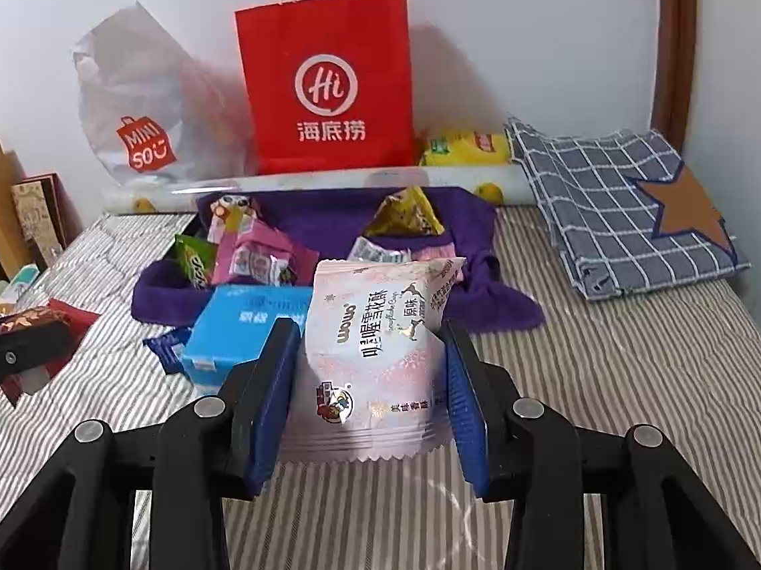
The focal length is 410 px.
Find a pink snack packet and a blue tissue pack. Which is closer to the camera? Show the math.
Pink snack packet: at (369, 375), depth ≈ 9.8 cm
Blue tissue pack: at (228, 336), depth ≈ 27.6 cm
Compare the depths: 9.8 < 27.6
Answer: pink snack packet
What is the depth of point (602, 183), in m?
0.47
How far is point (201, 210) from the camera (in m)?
0.49
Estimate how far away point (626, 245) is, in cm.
38.1
